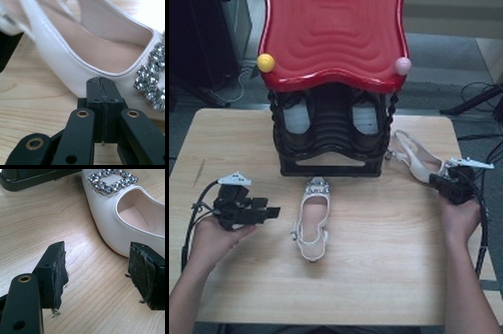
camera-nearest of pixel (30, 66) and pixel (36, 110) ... Pixel (36, 110).
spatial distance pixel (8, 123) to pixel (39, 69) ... 6.3 centimetres.
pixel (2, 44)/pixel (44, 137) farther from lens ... Pixel (2, 44).
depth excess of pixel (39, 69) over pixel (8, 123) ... 2.6 centimetres.
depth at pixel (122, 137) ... 7.2 centimetres.
